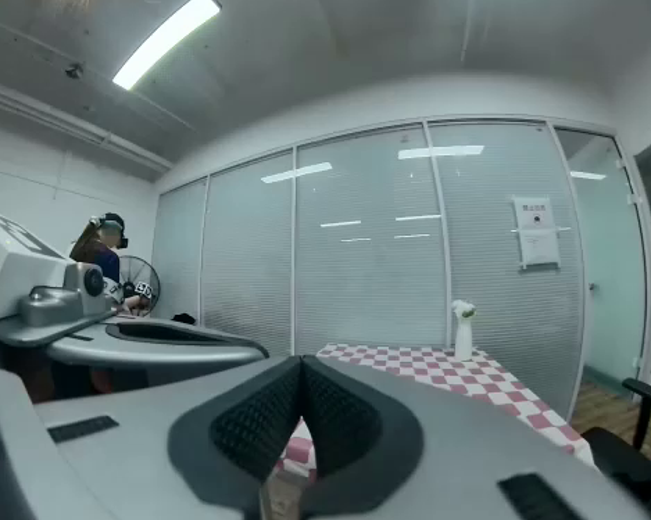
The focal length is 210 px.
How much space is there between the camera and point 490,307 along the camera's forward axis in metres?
1.160

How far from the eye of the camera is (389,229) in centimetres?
141.9

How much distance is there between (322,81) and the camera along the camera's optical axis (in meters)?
1.715

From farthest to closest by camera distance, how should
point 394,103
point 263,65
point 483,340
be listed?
point 263,65
point 394,103
point 483,340

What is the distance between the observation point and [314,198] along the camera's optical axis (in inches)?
63.69

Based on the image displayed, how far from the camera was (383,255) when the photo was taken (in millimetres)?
1412

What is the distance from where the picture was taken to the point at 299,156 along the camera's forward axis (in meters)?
1.712

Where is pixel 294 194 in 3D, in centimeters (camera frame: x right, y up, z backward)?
(-24.9, 54.3, -167.3)

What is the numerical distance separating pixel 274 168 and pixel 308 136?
0.427 meters

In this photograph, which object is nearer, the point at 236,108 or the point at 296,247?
the point at 296,247

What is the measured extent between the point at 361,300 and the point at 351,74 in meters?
2.089

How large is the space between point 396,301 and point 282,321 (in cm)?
86.2

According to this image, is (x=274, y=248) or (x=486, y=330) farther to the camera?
(x=274, y=248)

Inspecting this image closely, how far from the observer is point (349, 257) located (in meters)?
1.487

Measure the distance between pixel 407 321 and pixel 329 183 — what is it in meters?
1.156

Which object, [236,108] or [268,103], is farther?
[236,108]

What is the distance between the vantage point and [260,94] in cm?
195.1

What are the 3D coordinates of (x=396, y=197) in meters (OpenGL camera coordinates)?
(0.506, 0.440, -1.425)

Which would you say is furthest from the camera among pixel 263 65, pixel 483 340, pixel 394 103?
pixel 263 65

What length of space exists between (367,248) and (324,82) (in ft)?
5.702

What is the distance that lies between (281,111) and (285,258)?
60.13 inches

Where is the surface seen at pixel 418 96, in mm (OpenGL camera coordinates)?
(808, 1360, -1420)

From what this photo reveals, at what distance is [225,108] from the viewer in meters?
2.116
